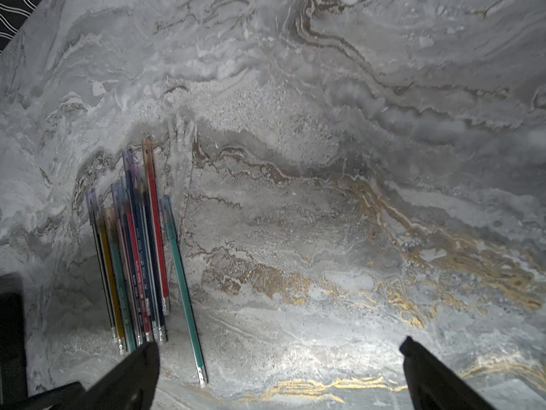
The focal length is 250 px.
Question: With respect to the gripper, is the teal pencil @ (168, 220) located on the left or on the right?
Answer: left

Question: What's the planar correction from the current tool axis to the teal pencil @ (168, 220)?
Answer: left 136 millimeters, then down 44 millimeters

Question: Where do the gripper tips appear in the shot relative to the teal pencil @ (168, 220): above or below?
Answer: below

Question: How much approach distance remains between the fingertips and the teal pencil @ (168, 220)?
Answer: 191 millimeters

